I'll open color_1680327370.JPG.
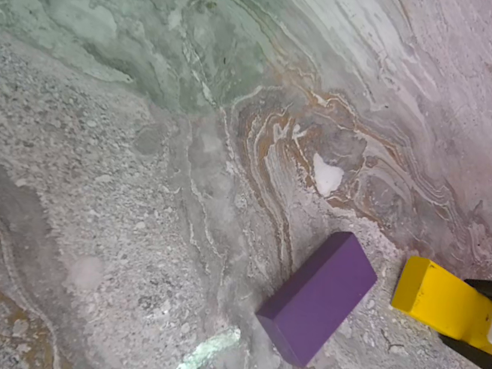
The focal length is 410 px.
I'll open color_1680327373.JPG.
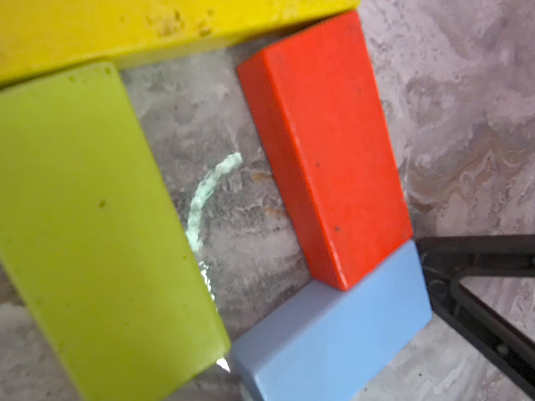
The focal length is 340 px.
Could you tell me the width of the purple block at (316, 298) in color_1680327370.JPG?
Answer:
About 32 mm.
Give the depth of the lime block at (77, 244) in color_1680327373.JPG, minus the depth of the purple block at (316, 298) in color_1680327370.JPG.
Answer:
-127 mm.
